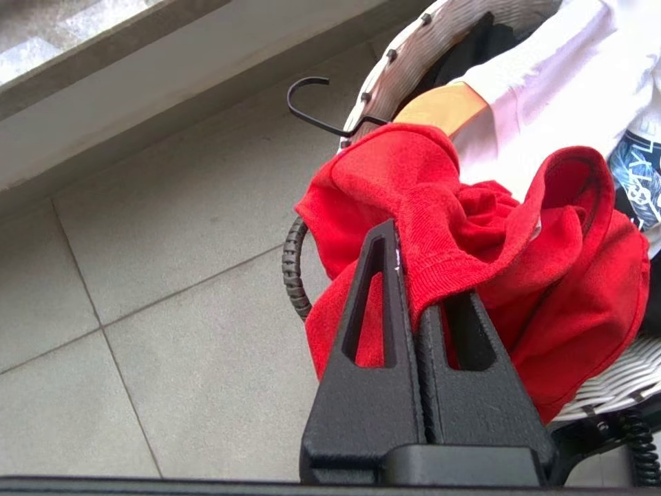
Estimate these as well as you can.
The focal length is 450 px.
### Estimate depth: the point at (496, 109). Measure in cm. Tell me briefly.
33.9 centimeters.

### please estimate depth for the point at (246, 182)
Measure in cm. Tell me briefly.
The point at (246, 182) sits about 72.8 centimeters away.

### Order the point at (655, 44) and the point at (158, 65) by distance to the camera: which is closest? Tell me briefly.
The point at (655, 44) is nearer the lens.

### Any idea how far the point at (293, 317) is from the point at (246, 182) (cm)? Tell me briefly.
~22.7 centimeters

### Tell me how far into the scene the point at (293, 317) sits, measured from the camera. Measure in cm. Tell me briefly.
Close to 71.4 centimeters.

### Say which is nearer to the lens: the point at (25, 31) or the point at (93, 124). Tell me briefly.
The point at (25, 31), it seems.

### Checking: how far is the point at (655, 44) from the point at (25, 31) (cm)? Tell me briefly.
About 57.2 centimeters, straight-line.

